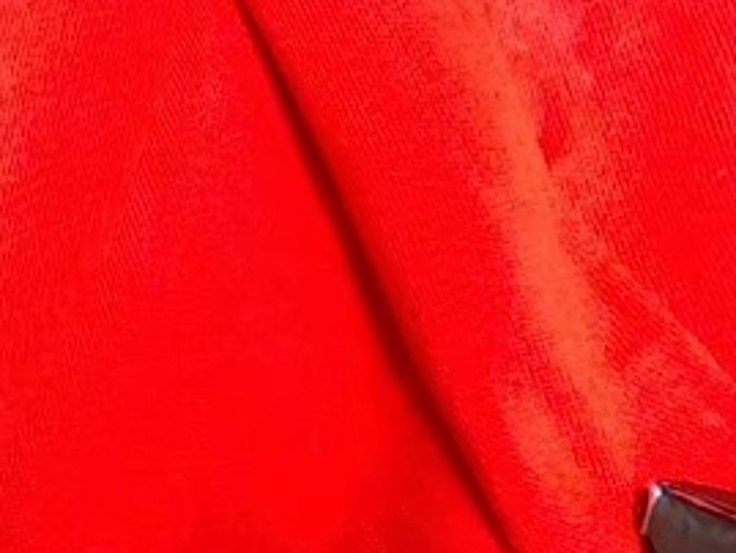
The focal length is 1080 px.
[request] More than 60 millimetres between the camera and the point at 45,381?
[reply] yes
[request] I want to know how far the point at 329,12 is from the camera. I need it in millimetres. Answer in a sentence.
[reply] The distance from the camera to the point at 329,12 is 117 millimetres.
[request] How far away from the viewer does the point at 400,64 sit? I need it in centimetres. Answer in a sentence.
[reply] From where the picture was taken, the point at 400,64 is about 11.4 centimetres away.
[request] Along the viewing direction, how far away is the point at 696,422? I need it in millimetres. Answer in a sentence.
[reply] Looking through the camera, the point at 696,422 is about 106 millimetres away.
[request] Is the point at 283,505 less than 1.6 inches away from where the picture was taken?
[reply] no
